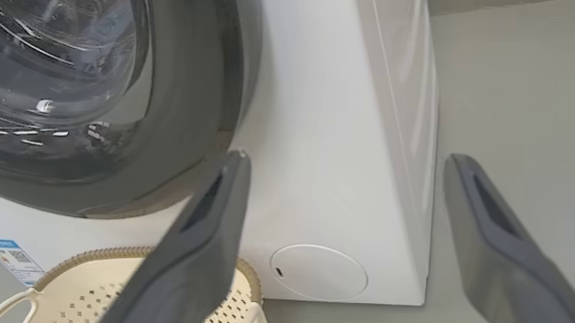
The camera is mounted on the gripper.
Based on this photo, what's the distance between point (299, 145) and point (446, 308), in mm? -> 258 millimeters
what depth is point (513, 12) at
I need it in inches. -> 36.5 inches
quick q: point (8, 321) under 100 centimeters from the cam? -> yes
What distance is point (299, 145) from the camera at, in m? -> 0.400 meters
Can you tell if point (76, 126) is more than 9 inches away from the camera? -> yes
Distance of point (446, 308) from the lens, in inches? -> 20.6 inches
